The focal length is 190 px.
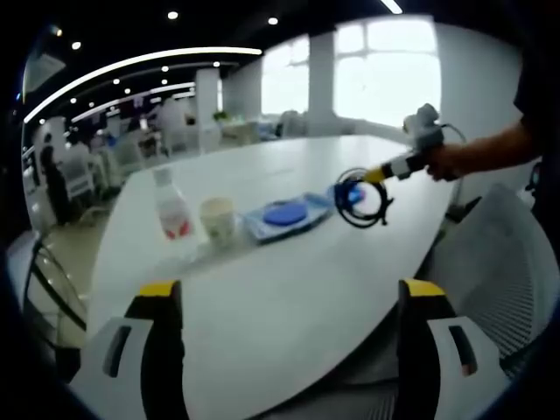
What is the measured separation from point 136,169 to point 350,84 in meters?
3.295

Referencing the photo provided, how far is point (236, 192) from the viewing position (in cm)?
55.6

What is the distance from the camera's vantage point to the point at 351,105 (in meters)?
2.507

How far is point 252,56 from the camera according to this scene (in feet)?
12.756

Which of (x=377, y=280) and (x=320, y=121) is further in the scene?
(x=320, y=121)

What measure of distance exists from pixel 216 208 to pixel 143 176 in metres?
0.753

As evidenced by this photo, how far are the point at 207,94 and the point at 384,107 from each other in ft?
15.987

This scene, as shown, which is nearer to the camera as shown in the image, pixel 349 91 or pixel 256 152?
pixel 256 152

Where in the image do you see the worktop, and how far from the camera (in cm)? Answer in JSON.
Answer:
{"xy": [289, 290], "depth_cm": 26.2}

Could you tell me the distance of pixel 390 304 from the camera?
22.2 cm

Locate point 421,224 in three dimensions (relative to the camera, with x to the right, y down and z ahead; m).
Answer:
(0.355, 0.050, 0.399)

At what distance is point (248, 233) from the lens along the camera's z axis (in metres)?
0.384

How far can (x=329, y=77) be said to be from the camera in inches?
100.31

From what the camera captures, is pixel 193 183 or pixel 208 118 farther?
pixel 208 118

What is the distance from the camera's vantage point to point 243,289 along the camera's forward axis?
0.260 meters

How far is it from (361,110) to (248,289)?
2.916 m

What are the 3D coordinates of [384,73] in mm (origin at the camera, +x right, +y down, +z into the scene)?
(1367, -1866, 1857)

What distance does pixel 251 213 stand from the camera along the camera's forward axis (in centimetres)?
43.5
